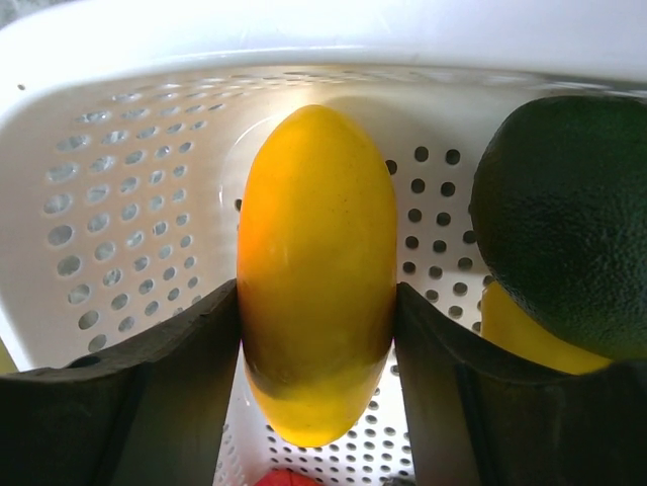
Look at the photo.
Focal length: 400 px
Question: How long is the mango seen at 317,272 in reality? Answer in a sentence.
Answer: My estimate is 11 centimetres.

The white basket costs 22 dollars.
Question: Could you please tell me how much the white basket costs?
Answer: The white basket costs 22 dollars.

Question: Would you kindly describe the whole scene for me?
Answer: A dark two-fingered gripper is grasping a smooth, oblong yellow-orange item above a white basket with small round holes. To the right is a dark green, rounded object with another yellow item partly hidden beneath it. A bit of something red is visible at the bottom edge.

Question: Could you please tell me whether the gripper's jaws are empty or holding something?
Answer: The gripper's jaws are holding something between them.

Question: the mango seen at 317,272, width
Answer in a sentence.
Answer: My estimate is 5 centimetres.

